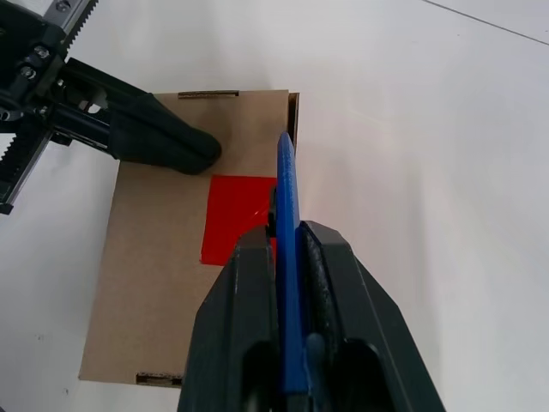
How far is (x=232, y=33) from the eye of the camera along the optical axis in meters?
0.276

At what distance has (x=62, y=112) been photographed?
152 millimetres

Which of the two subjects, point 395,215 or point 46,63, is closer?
point 46,63

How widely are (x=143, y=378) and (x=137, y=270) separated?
46mm

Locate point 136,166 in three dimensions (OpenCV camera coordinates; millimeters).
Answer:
(-68, -19, 172)

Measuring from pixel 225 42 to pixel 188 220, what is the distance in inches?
7.10

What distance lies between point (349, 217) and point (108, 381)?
0.516 ft

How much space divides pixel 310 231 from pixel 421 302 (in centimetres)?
14.8

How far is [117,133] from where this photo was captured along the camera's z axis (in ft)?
0.499

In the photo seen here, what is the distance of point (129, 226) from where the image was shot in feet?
0.532

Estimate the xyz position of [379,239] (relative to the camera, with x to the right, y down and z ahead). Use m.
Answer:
(0.069, 0.022, 0.212)

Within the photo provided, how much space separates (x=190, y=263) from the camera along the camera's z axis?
0.152 meters

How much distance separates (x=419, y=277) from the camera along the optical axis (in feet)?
0.662

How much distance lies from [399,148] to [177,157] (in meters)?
0.150

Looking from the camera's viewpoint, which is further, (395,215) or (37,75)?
(395,215)

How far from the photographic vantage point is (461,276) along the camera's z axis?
19.9cm

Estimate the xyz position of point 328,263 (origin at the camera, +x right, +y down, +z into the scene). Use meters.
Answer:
(0.012, 0.012, 0.069)

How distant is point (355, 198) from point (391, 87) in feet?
0.296

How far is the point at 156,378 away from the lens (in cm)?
13.6

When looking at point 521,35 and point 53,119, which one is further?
point 521,35

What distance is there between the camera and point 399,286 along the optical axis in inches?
7.93
